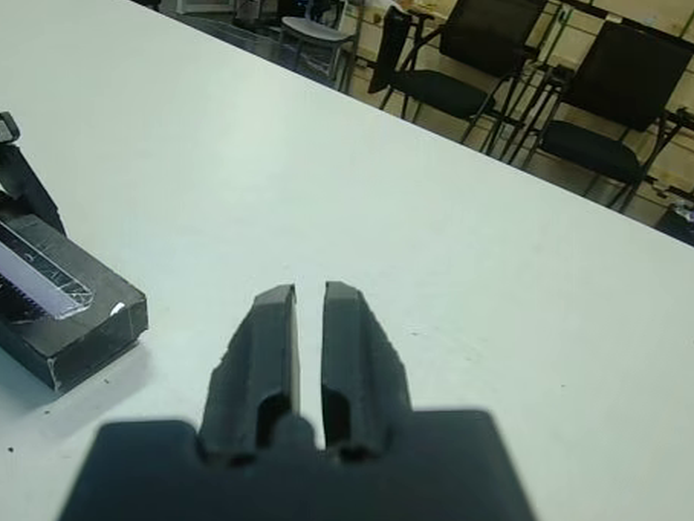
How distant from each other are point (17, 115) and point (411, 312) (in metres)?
0.354

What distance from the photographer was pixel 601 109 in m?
2.365

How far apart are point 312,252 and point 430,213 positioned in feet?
0.490

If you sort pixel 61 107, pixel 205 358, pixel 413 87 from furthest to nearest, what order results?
pixel 413 87 > pixel 61 107 > pixel 205 358

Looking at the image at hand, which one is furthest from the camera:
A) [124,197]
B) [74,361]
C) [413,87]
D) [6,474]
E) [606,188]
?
[606,188]

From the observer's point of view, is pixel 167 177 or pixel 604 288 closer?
pixel 167 177

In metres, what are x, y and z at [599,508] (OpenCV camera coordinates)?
(0.123, 0.121, 0.219)

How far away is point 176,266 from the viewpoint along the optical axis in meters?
0.272

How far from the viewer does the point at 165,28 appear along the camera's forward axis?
67.7cm

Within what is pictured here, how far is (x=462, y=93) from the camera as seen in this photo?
2268 millimetres

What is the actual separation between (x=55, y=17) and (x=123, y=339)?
58.3 cm

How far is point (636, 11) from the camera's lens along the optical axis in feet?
7.696

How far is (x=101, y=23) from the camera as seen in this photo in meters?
0.616

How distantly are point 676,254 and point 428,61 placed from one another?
2.505 m

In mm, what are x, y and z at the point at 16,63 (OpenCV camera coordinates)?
(-328, -196, 445)

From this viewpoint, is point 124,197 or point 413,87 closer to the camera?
point 124,197

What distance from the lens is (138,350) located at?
21.4 cm

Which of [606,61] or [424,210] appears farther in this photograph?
[606,61]

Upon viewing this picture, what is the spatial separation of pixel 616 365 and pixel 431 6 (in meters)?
2.842

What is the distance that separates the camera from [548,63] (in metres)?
2.474

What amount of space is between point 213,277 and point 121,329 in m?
0.076

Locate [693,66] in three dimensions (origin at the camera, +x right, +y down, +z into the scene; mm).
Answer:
(1580, -880, 2291)

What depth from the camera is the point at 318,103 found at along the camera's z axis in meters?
0.587
